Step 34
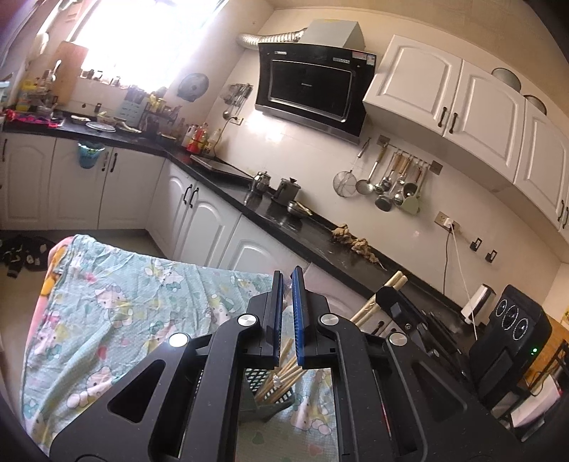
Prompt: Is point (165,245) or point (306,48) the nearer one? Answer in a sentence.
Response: Between point (165,245) and point (306,48), the one more in the foreground is point (306,48).

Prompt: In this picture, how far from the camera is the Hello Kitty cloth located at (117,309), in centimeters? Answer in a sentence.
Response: The distance between the camera and the Hello Kitty cloth located at (117,309) comes out to 35 cm.

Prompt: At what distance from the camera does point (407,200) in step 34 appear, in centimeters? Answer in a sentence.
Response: From where the picture was taken, point (407,200) in step 34 is about 107 cm away.

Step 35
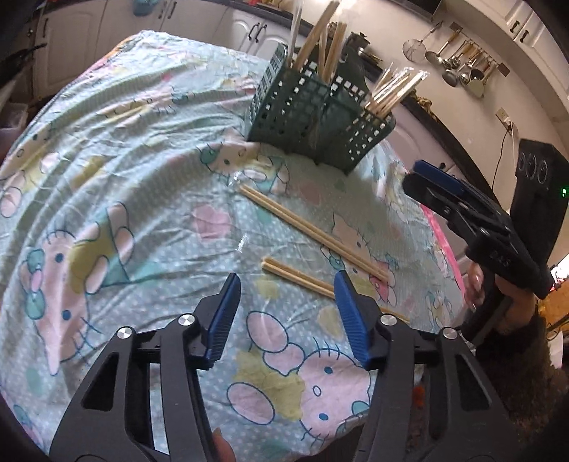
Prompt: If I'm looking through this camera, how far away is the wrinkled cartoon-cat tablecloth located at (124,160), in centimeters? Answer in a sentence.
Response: The scene depth at the wrinkled cartoon-cat tablecloth located at (124,160) is 15 cm.

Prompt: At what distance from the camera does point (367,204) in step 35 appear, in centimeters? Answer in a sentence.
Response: Point (367,204) in step 35 is at a depth of 31 cm.

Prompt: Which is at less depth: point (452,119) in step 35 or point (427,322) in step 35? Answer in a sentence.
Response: Looking at point (452,119) in step 35 and point (427,322) in step 35, what sits nearer the lens is point (427,322) in step 35.

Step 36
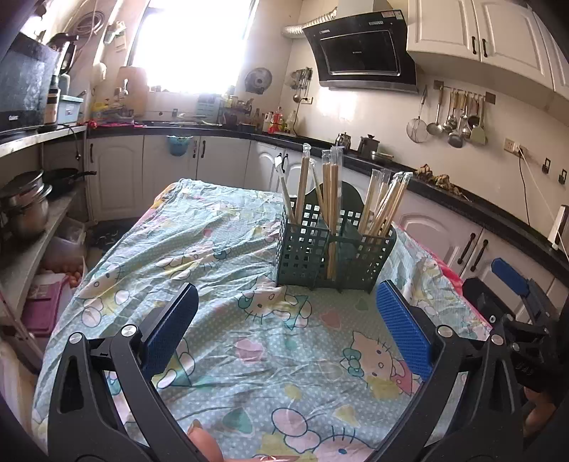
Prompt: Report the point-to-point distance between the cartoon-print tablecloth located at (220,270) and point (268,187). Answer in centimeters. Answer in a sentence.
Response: Going straight from the cartoon-print tablecloth located at (220,270) to point (268,187) covers 125 cm.

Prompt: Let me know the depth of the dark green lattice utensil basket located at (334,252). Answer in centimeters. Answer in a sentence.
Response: Relative to the camera, the dark green lattice utensil basket located at (334,252) sits at a depth of 32 cm.

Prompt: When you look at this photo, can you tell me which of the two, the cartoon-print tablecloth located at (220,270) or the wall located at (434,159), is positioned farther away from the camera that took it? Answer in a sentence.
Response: For the cartoon-print tablecloth located at (220,270) versus the wall located at (434,159), the deeper object is the wall.

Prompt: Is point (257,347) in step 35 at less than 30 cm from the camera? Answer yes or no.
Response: yes

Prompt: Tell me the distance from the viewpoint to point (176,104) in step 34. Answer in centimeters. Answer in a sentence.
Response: In camera coordinates, point (176,104) in step 34 has a depth of 158 cm.

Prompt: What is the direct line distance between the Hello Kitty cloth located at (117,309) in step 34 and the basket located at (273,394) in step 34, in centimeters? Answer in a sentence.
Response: The actual distance between the Hello Kitty cloth located at (117,309) in step 34 and the basket located at (273,394) in step 34 is close to 36 cm.

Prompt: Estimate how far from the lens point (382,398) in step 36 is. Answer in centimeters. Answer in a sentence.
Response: The distance between the lens and point (382,398) in step 36 is 17 cm.

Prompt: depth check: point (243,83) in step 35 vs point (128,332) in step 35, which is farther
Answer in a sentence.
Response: Out of point (243,83) in step 35 and point (128,332) in step 35, the one further from the camera is point (243,83) in step 35.

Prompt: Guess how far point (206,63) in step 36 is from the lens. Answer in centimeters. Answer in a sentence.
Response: The picture puts point (206,63) in step 36 at a depth of 157 cm.

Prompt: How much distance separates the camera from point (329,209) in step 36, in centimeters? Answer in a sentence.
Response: The z-distance from the camera to point (329,209) in step 36 is 32 cm.

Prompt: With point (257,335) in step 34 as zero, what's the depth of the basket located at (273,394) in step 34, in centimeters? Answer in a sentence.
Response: Along the depth axis, the basket located at (273,394) in step 34 lies beyond point (257,335) in step 34 by 21 cm.

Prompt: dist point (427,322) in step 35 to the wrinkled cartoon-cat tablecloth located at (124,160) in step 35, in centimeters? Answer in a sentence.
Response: Taking depth into account, point (427,322) in step 35 and the wrinkled cartoon-cat tablecloth located at (124,160) in step 35 are 40 cm apart.

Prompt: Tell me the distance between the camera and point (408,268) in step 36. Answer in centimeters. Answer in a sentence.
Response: Point (408,268) in step 36 lies at roughly 44 cm from the camera.

